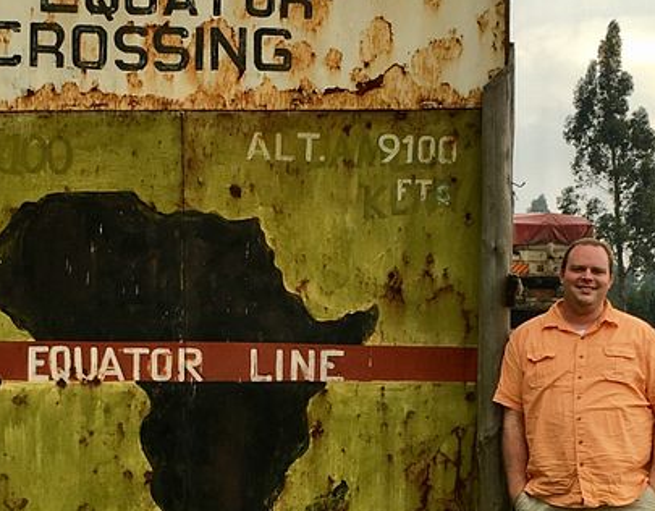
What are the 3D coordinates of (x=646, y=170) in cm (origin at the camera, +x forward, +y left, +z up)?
(4744, -1306, 351)

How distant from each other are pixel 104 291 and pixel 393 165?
146cm

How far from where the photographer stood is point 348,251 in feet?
17.0

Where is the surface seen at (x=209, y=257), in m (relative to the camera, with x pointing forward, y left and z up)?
(5.11, 0.54, -0.01)

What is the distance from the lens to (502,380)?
5.05 metres

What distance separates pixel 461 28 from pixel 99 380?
2.32 meters

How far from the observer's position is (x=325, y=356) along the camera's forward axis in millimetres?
5175

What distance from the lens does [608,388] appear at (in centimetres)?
483

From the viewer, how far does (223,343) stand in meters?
5.12

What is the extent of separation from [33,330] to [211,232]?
0.94 metres

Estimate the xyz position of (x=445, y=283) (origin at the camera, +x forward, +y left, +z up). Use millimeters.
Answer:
(5238, -541, -130)

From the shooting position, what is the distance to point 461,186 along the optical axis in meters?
5.24

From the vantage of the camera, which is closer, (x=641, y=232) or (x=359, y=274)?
(x=359, y=274)

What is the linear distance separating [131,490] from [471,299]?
1.80 meters

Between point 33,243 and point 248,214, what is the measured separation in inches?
39.4

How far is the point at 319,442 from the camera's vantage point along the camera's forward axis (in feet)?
17.0

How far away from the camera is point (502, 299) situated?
5.14m

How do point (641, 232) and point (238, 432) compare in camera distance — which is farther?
point (641, 232)

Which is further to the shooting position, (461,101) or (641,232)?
(641,232)

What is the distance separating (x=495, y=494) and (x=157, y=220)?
1.97 m

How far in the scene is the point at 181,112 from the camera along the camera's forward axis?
5072 mm
